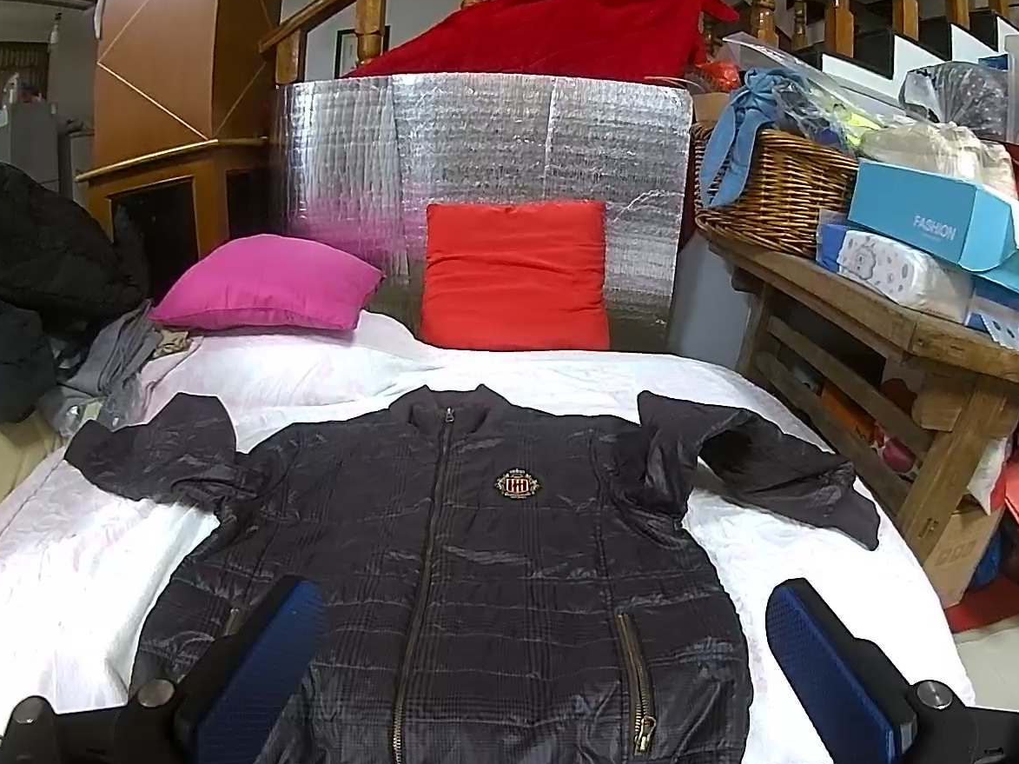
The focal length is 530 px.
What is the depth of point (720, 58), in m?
0.848
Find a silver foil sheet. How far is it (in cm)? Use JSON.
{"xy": [368, 150], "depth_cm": 110.9}
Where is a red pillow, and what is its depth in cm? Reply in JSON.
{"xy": [513, 276], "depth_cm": 115.6}
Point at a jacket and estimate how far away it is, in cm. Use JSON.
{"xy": [519, 712], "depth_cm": 34.9}
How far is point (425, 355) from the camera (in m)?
0.981
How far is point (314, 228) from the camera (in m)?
1.176
